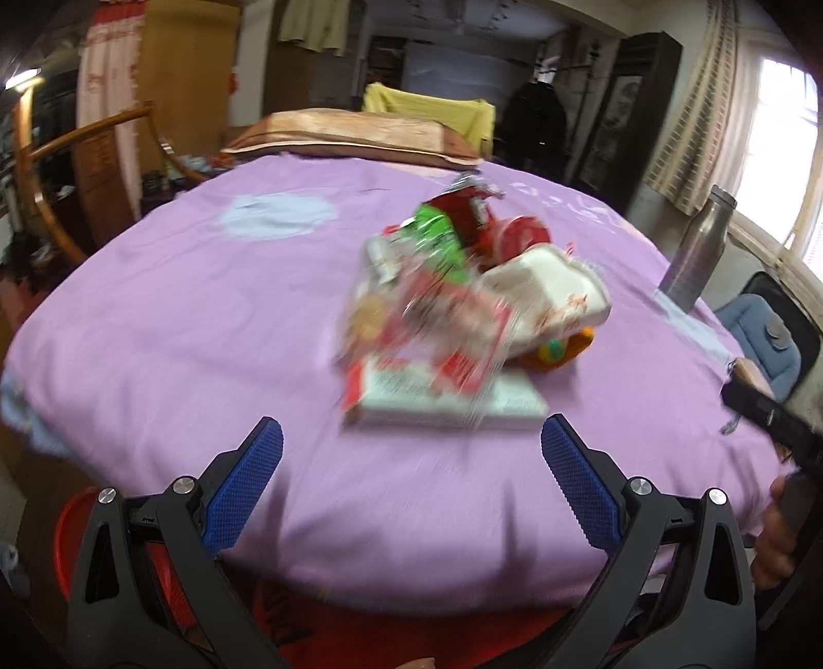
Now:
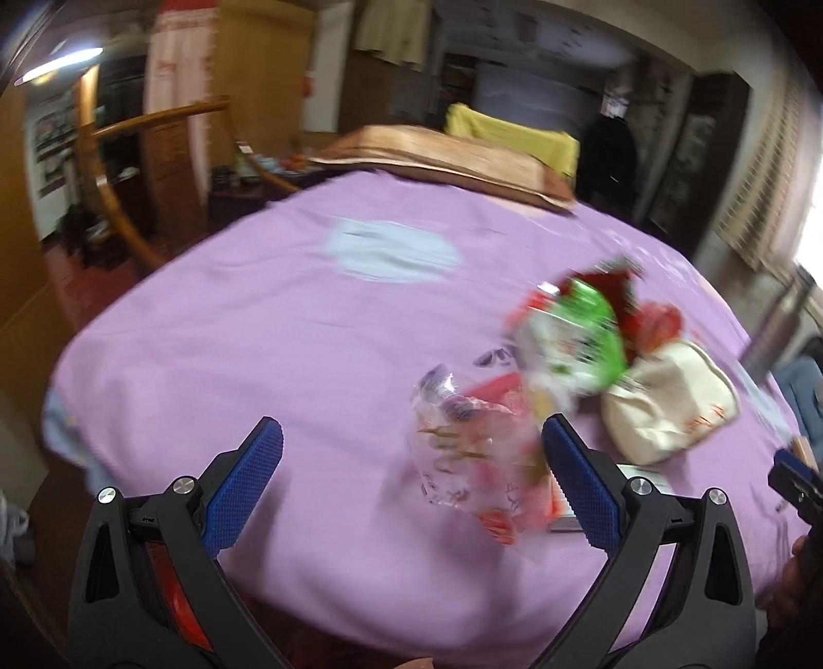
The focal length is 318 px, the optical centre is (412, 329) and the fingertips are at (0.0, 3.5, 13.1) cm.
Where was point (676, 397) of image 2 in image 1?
[528, 295]
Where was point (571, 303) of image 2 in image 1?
[413, 226]
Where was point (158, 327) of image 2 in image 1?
[79, 300]
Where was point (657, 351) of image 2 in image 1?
[513, 259]
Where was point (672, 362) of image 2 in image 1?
[520, 262]
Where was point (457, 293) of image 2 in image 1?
[329, 240]
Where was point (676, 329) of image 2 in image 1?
[538, 240]
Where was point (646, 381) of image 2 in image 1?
[497, 284]
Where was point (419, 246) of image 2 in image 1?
[303, 208]
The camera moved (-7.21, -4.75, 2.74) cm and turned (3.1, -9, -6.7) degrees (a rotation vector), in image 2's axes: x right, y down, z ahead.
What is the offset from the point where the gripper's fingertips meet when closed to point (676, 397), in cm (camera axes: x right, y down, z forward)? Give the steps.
Match in image 1: (528, 295)
Lens distortion: too large to triangulate
Depth by eye ≈ 15.4 cm
Right of the camera ≈ 17.6 cm
Down from the camera ≈ 4.5 cm
From the fingertips = (right, down, depth) - fingertips = (17.6, 4.5, 15.4) - (0.0, 3.5, 13.1) = (17.6, 1.0, 2.3) cm
Between the fingers? no
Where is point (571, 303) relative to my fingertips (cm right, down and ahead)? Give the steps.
Match in image 1: (413, 226)
Lens distortion: too large to triangulate
Depth by eye ≈ 22.1 cm
Right of the camera ≈ 12.2 cm
Down from the camera ≈ -2.0 cm
From the fingertips = (right, down, depth) - fingertips = (12.2, -2.0, 22.1) - (0.0, 3.5, 13.1) = (12.2, -5.5, 9.0) cm
Between the fingers? no
